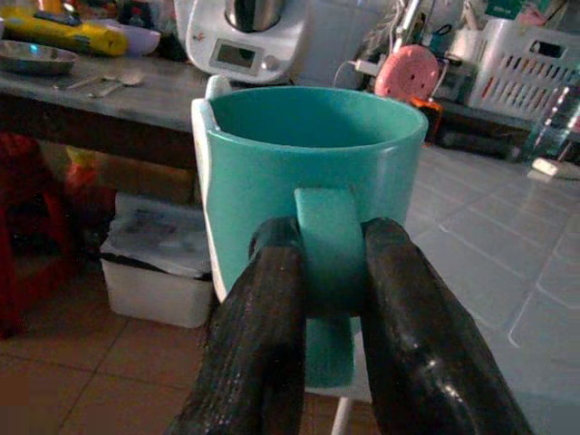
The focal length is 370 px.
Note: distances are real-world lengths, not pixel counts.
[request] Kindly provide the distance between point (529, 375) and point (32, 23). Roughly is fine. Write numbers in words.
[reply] Forty-three inches.
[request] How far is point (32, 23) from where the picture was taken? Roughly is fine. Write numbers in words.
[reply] Thirty-three inches.
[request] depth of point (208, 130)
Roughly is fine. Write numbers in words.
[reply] Four inches.
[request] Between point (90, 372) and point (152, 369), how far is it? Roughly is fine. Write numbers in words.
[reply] Six inches.
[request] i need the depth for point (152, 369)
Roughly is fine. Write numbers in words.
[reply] Thirty-nine inches.
